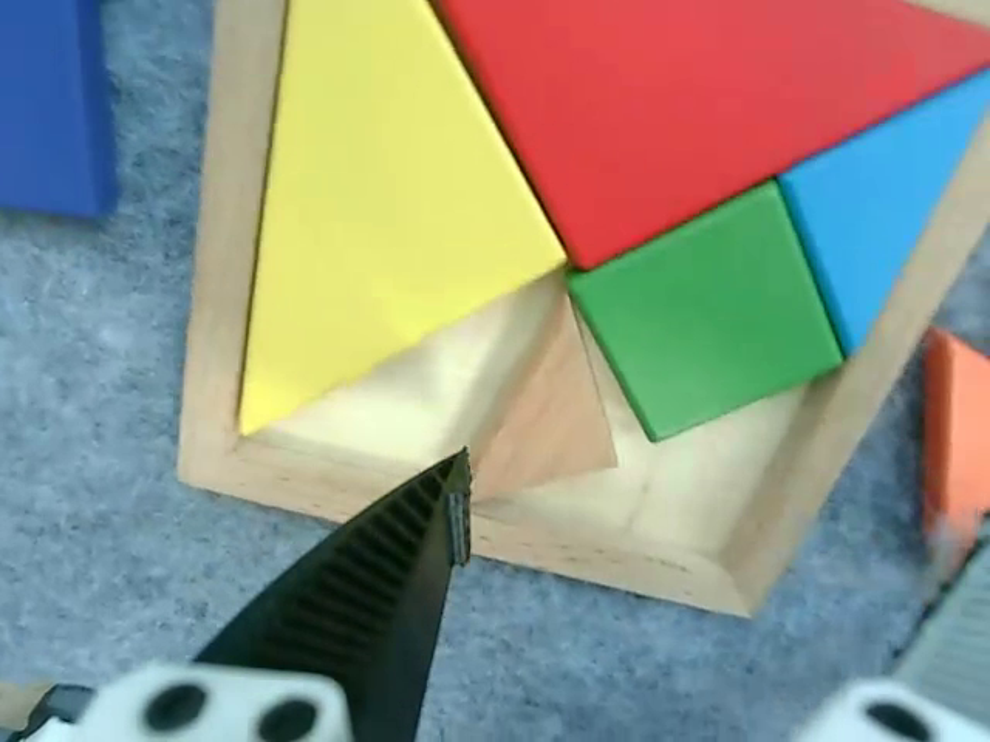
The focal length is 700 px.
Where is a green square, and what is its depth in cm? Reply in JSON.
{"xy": [712, 311], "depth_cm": 11.7}
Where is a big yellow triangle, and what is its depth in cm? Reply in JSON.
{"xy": [385, 200], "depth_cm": 11.1}
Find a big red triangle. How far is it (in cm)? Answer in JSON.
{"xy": [682, 93], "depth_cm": 10.4}
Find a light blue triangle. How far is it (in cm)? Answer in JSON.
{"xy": [880, 187], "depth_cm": 10.9}
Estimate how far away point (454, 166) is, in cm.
10.8
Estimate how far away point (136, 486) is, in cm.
14.4
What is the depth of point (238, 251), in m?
0.117
